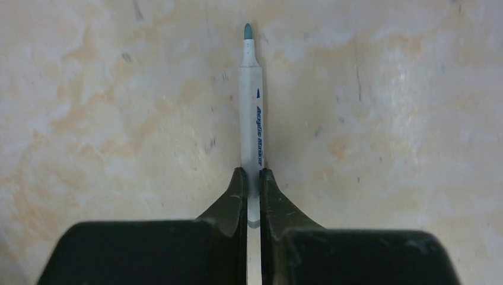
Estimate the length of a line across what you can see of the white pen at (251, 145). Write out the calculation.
Actual size ≈ 9.8 cm
Opposite edges: (248, 23), (254, 228)
Apparent size = sqrt((254 - 248)^2 + (228 - 23)^2) = 205 px
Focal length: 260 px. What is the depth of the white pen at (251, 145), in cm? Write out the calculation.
Distance from the camera = focal length * actual size / apparent size = 260 * 9.8 / 205 = 12.4 cm
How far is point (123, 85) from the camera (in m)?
0.149
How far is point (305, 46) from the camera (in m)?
0.128
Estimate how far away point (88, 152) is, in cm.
16.6
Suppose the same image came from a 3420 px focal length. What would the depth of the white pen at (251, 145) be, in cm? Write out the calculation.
Distance from the camera = focal length * actual size / apparent size = 3420 * 9.8 / 205 = 163.5 cm
